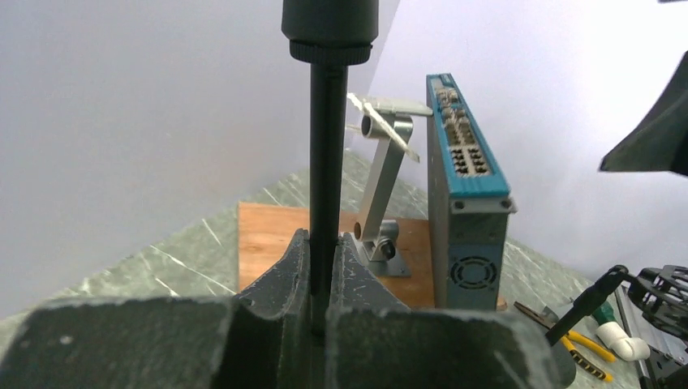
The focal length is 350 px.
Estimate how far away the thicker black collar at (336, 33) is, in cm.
9.2
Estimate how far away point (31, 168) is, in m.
0.318
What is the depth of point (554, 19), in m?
0.671
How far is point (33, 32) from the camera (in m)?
0.276
